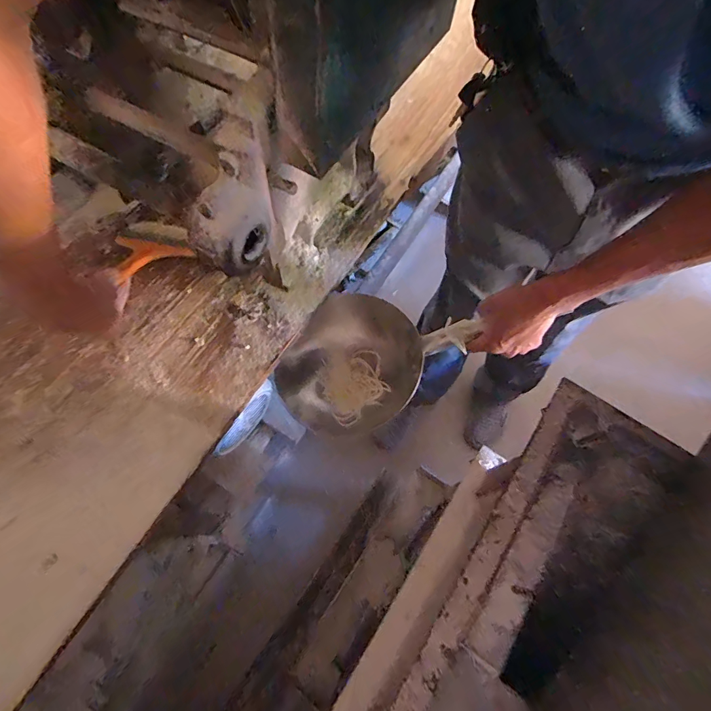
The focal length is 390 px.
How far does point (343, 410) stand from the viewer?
0.640 m

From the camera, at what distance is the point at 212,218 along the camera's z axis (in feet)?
1.269

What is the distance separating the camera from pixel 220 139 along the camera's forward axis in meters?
0.364

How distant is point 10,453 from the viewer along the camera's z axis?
46.9cm

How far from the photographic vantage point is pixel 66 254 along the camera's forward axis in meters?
0.583

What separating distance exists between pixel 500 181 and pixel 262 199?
1.148ft

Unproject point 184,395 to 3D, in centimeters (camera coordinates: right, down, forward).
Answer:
(-21.9, 5.2, 50.6)

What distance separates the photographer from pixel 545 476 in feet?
1.116

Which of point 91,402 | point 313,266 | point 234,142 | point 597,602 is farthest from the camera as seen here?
point 313,266

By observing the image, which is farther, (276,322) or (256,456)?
(256,456)

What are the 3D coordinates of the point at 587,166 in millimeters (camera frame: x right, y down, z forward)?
(284, -231, 482)

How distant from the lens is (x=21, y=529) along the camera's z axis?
0.434 meters

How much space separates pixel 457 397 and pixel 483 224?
0.664 metres

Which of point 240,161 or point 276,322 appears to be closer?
point 240,161

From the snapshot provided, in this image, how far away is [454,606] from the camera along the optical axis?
0.299m

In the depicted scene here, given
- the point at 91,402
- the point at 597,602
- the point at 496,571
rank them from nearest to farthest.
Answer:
the point at 597,602
the point at 496,571
the point at 91,402

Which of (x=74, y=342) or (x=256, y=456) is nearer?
(x=74, y=342)

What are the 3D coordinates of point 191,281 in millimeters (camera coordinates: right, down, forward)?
(-243, -109, 583)

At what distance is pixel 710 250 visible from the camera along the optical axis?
381 millimetres

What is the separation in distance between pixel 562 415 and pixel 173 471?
428 mm

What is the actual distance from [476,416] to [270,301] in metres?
0.773

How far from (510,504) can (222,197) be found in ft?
1.271

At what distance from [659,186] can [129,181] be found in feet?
2.342
